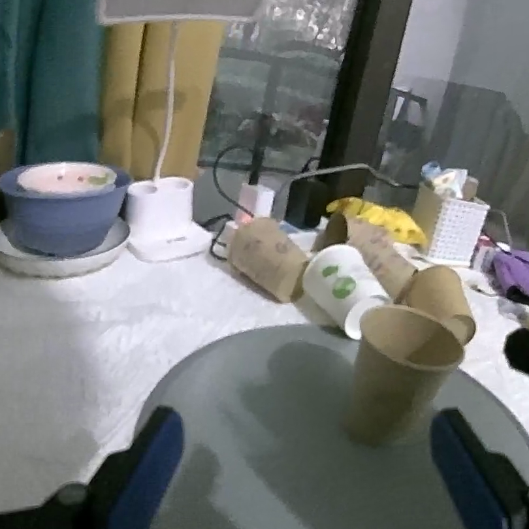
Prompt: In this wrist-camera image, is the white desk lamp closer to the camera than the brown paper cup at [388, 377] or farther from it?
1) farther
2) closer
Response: 1) farther

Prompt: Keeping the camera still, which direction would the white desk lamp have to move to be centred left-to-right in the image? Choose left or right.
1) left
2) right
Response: 2) right

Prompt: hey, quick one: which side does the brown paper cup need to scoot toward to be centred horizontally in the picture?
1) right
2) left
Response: 2) left

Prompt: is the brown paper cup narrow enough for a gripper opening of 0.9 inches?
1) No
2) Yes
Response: 1) No

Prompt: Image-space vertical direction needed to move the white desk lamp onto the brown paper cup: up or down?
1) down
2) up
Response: 1) down

